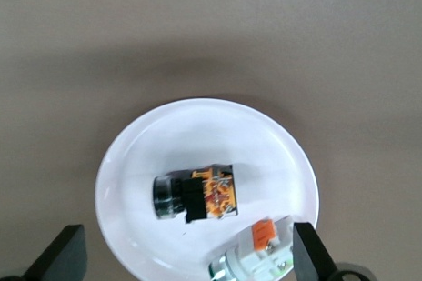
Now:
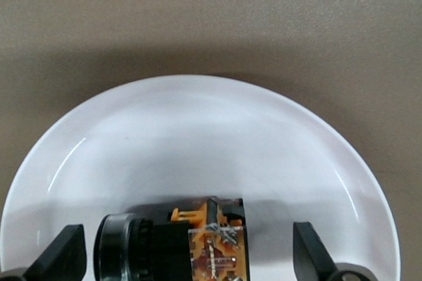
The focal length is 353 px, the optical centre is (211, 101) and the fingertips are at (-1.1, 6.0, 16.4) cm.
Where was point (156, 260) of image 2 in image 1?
[186, 197]
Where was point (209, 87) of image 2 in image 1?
[210, 103]
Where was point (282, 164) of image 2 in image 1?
[253, 144]
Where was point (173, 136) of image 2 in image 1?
[191, 131]
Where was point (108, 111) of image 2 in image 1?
[154, 118]
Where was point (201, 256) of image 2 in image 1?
[210, 195]
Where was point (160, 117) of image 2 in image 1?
[183, 120]
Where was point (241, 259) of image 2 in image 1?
[231, 195]
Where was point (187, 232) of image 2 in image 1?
[201, 182]
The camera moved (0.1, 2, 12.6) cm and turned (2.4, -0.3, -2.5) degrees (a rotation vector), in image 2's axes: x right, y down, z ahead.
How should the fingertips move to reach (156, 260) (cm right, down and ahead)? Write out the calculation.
In image 1: (186, 197)
Lens distortion: small
With the camera's turn undone = (186, 197) rotated by (-2.4, 0.3, 2.5) degrees = (183, 212)
Disparity in y = 212 - 260 = -48 px
Pixels from centre = 212 - 101 = 111 px
Depth = (focal length * move down - pixels from centre * move ahead) / disparity = (353 * 2 - 111 * 12.6) / (-48) = (706 - 1398.6) / (-48) = -692.6 / (-48) = 14.4 cm
Right of the camera = (x - centre x) * depth / focal length = (156 - 211) * 14.4 / 353 = -2.2 cm
Down from the camera = (y - centre y) * depth / focal length = (260 - 101) * 14.4 / 353 = 6.5 cm
Offset = (right, down, depth) - fingertips = (-2.2, 6.5, 14.4) - (-1.1, 6.0, 16.4) = (-1.1, 0.5, -2.0) cm
If I closed now, would that point be between the fingertips? yes
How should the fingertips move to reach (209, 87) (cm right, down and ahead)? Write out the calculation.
In image 1: (210, 103)
Lens distortion: small
With the camera's turn undone = (210, 103) rotated by (-2.4, 0.3, 2.5) degrees = (211, 118)
Disparity in y = 118 - 87 = 31 px
Pixels from centre = 118 - 101 = 17 px
Depth = (focal length * move down - pixels from centre * move ahead) / disparity = (353 * 2 - 17 * 12.6) / 31 = (706 - 214.2) / 31 = 491.8 / 31 = 15.9 cm
Right of the camera = (x - centre x) * depth / focal length = (209 - 211) * 15.9 / 353 = -0.1 cm
Down from the camera = (y - centre y) * depth / focal length = (87 - 101) * 15.9 / 353 = -0.6 cm
Offset = (right, down, depth) - fingertips = (-0.1, -0.6, 15.9) - (-1.1, 6.0, 16.4) = (1.0, -6.6, -0.5) cm
If I closed now, would that point be between the fingertips? no
